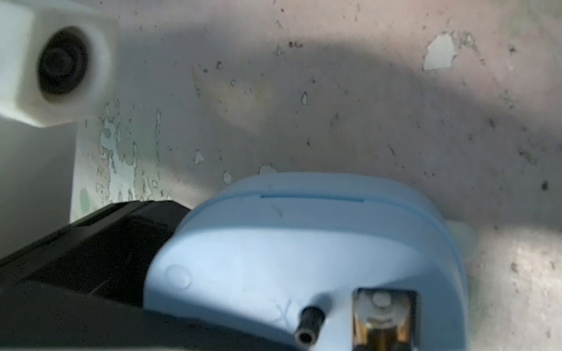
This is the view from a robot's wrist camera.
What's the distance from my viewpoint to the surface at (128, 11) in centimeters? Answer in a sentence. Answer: In this image, the depth of the surface at (128, 11) is roughly 22.7 cm.
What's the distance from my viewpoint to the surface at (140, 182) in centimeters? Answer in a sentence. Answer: In this image, the depth of the surface at (140, 182) is roughly 27.6 cm.
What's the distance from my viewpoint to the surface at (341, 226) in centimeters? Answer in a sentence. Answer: In this image, the depth of the surface at (341, 226) is roughly 9.3 cm.
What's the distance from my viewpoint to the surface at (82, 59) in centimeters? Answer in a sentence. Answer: In this image, the depth of the surface at (82, 59) is roughly 12.0 cm.
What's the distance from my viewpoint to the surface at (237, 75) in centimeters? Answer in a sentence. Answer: In this image, the depth of the surface at (237, 75) is roughly 17.9 cm.
